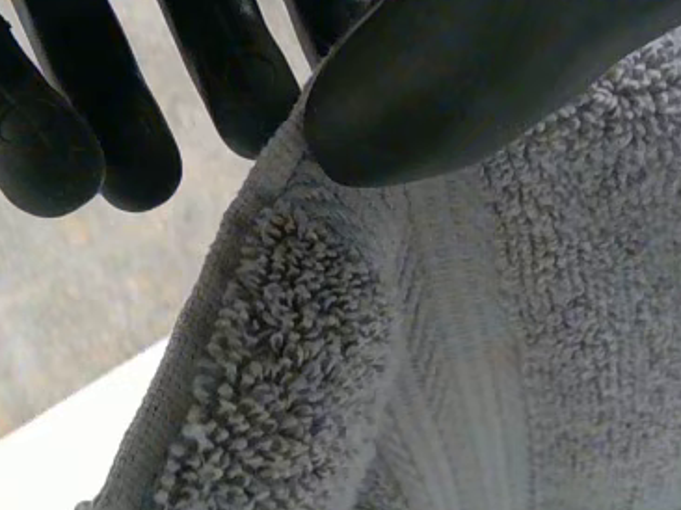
Looking at the point at (71, 328) and the point at (116, 429), the one further back is the point at (71, 328).
Depth-wise, of the point at (157, 84) and the point at (28, 492), the nearer is the point at (28, 492).
The distance of the point at (92, 410) from the point at (71, 328) is about 9cm.
The point at (67, 311) lies at roughly 73cm from the camera.
distance from the point at (67, 311) to the point at (116, 429) is roughly 16cm
The z-distance from the camera to the point at (92, 410) is 69cm.
